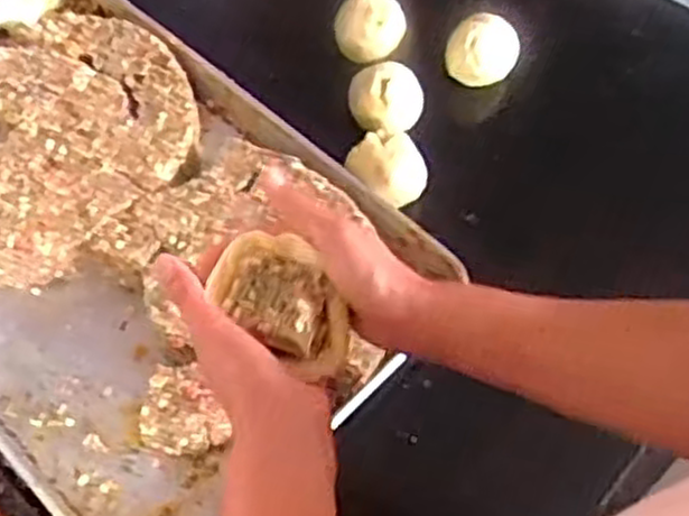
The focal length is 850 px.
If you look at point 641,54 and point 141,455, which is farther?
point 641,54

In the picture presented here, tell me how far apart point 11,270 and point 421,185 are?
405 mm

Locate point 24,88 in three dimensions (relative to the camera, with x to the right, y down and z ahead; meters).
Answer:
(-0.330, -0.175, 0.846)

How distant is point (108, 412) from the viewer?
72.4cm

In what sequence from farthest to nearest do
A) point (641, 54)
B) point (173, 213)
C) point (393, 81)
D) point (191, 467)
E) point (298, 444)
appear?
point (641, 54) > point (393, 81) > point (173, 213) > point (191, 467) > point (298, 444)

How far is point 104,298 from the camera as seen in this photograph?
0.80 m

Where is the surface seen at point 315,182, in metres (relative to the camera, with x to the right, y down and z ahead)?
(-0.029, -0.072, 0.808)

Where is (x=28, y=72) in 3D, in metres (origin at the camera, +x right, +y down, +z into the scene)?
(-0.330, -0.194, 0.858)

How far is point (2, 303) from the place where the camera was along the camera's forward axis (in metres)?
0.78

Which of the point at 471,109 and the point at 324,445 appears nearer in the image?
the point at 324,445

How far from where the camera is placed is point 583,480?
98.6 cm

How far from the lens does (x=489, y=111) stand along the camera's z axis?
95.8 centimetres

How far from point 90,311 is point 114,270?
0.05 m

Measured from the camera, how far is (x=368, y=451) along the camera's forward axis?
3.234 feet

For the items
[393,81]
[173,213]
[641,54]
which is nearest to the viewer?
[173,213]

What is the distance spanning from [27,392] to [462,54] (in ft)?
1.90

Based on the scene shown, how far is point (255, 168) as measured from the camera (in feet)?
2.67

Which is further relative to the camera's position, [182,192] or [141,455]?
[182,192]

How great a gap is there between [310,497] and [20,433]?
367 mm

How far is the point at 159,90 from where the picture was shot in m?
0.87

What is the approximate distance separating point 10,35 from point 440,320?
27.50 inches

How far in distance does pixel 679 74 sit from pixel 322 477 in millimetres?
756

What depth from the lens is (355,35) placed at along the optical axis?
0.95m
